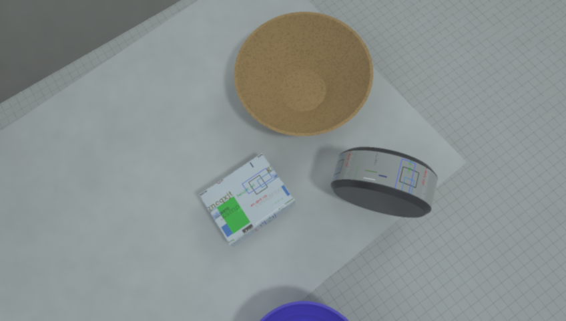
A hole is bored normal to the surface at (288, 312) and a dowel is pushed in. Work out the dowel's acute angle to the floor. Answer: 29°
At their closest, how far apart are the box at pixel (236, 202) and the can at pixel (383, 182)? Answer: 3.5 centimetres
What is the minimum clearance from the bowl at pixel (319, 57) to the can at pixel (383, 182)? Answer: 2.4 centimetres
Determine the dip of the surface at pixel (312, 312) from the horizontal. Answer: 58°
